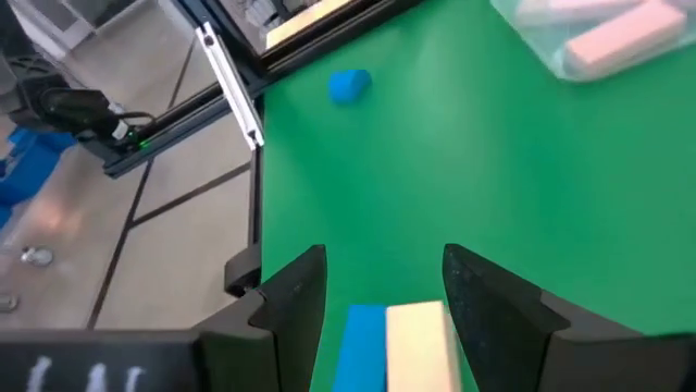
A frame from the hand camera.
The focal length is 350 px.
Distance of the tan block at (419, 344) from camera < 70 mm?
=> No
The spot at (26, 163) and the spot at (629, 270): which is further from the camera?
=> spot at (26, 163)
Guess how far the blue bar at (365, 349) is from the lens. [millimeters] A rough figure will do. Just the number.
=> 189
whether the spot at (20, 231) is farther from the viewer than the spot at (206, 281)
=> Yes
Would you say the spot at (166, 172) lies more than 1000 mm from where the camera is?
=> Yes
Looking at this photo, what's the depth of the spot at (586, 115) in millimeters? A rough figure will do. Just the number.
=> 230
